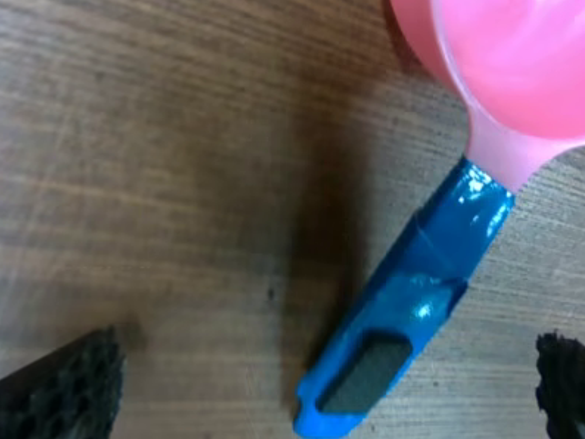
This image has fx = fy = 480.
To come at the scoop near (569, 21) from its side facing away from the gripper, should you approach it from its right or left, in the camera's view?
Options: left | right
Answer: right
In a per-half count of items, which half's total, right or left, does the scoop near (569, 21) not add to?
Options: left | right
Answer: left
